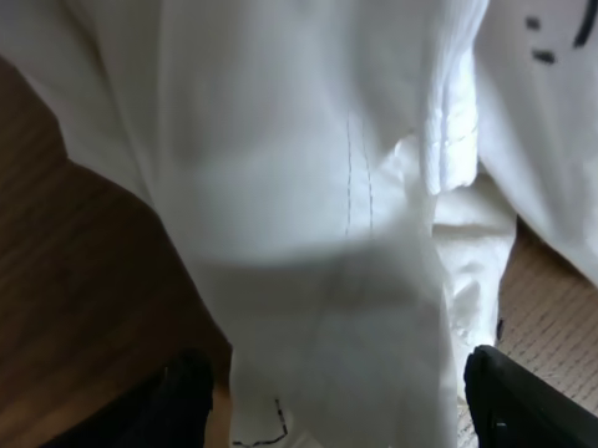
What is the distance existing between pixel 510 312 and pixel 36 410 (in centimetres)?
16.7

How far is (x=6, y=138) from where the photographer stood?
0.511 ft

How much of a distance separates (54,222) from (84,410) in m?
0.066

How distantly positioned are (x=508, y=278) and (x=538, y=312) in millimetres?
16

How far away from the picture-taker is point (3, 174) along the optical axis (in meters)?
0.155

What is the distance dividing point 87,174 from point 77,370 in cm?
6.8

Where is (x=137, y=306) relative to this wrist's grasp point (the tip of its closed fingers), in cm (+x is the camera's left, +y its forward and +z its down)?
(6.5, 5.2, -0.5)

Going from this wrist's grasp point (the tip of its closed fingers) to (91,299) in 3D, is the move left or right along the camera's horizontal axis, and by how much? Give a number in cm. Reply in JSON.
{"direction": "left", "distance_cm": 8.1}

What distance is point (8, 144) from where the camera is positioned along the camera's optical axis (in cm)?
15.6

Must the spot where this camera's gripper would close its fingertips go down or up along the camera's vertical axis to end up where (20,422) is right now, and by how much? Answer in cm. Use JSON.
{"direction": "down", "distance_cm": 3.3}

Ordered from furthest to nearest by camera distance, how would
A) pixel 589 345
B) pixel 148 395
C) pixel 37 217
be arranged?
pixel 37 217 > pixel 589 345 > pixel 148 395

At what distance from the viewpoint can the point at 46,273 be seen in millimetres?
150

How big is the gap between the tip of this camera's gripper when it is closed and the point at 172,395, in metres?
0.037

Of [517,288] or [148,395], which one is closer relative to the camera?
[148,395]

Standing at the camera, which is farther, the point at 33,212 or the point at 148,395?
the point at 33,212

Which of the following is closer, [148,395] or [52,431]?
[148,395]

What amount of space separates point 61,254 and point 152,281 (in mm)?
34

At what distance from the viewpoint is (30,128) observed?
0.510 ft

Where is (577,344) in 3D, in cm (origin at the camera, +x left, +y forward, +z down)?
(-9.8, 13.3, 4.3)

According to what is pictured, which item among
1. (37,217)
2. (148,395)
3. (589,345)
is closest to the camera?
(148,395)

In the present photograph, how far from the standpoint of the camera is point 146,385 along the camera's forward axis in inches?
2.99

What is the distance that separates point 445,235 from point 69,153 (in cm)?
13.5

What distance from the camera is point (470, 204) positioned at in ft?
0.420

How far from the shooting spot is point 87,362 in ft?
0.479

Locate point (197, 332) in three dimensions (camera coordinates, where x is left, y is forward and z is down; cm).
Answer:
(3.5, 14.4, 3.8)

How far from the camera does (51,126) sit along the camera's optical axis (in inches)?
6.10

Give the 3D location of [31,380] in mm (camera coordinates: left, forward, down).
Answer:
(91, 147, 53)
